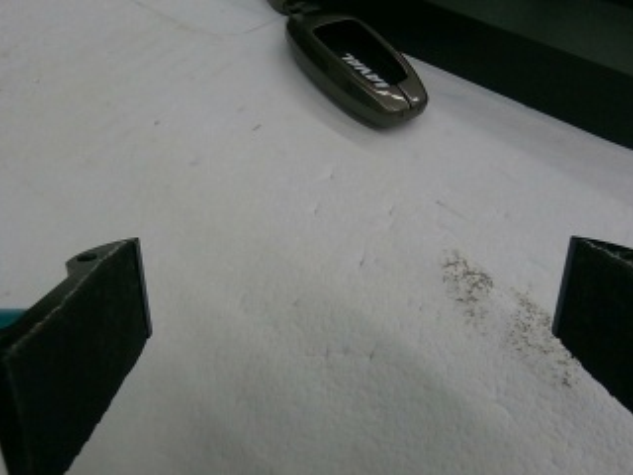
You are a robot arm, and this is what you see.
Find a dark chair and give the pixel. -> I can't spot any dark chair.
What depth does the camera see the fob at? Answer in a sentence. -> I'd estimate 19.1cm.
